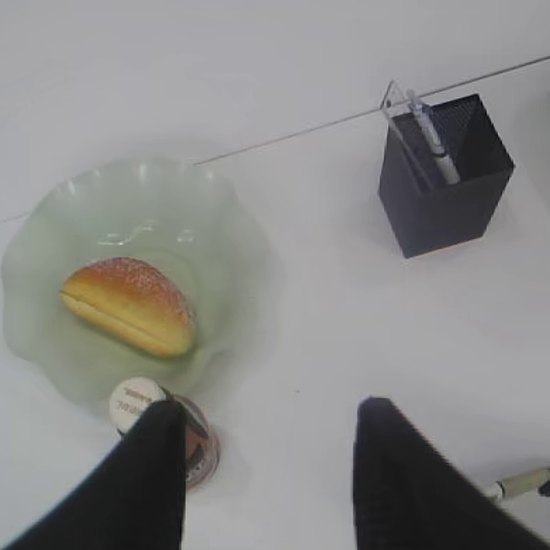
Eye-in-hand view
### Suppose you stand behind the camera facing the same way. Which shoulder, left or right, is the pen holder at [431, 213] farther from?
Left

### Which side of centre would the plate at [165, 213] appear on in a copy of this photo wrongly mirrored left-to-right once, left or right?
Right

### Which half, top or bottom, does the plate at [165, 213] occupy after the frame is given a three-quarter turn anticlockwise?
Top

